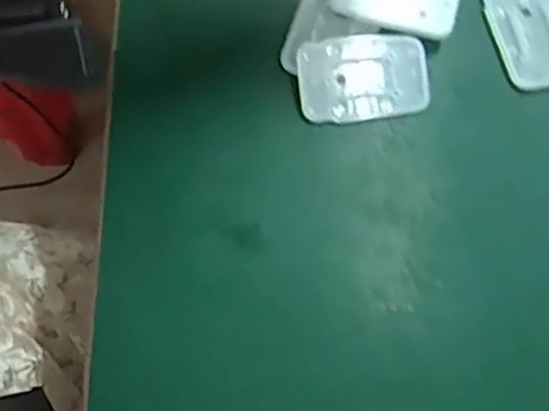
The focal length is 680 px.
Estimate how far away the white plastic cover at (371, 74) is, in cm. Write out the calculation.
Edges: (296, 78), (428, 78)
True size ≈ 7.1 cm
Apparent size = 428 - 296 = 132 px
Depth = focal length × true size / apparent size = 680 × 7.1 / 132 = 36.6 cm
